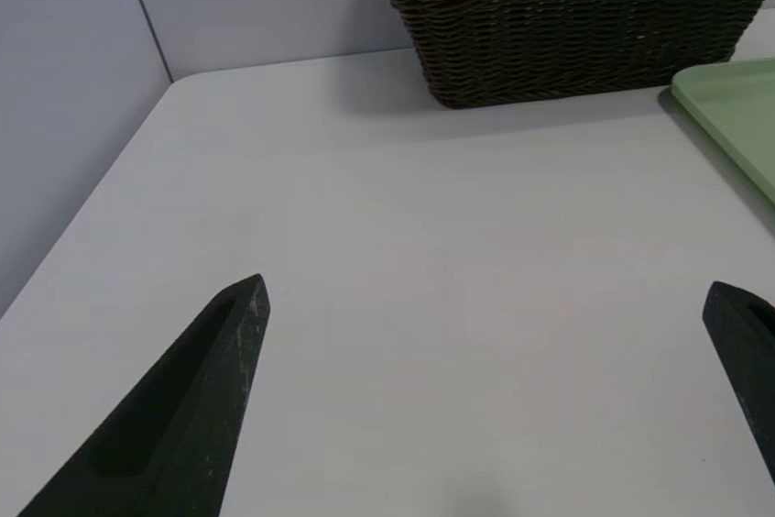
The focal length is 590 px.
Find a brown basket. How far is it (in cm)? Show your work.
Pixel: (520, 39)
Endpoints: (414, 43), (735, 43)
Size in pixels = 735 - 414 = 321 px
Real size ≈ 24.1 cm
Distance = focal length · real size / size in pixels = 590 · 24.1 / 321 = 44.3 cm
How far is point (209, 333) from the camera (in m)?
0.10
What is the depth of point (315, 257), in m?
0.33
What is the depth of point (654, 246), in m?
0.31
